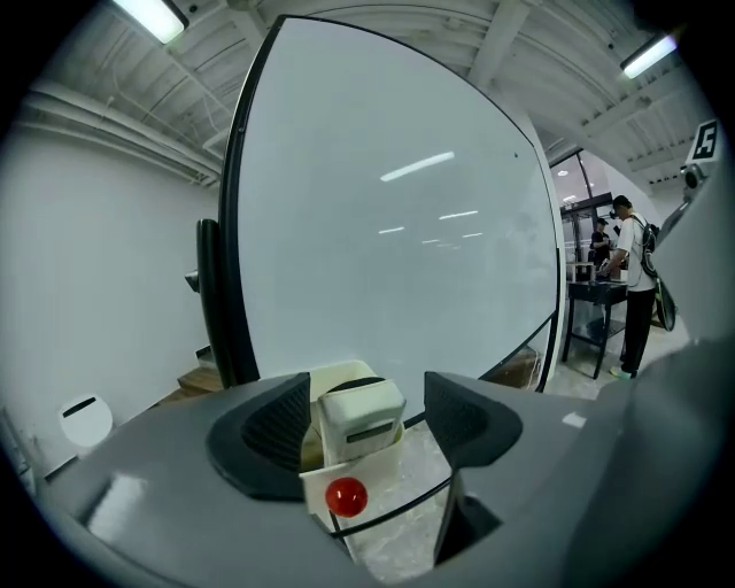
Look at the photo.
The Euclidean distance from the whiteboard at (x=391, y=218) to the surface at (x=387, y=378) measures 22 cm.
The z-distance from the camera to the whiteboard at (x=391, y=218) is 22 cm.
Measured point to point, the surface at (x=401, y=356) and the surface at (x=380, y=188) are 23 cm apart.
Measured point to point, the surface at (x=412, y=136) and the surface at (x=279, y=180) are 23 cm apart.
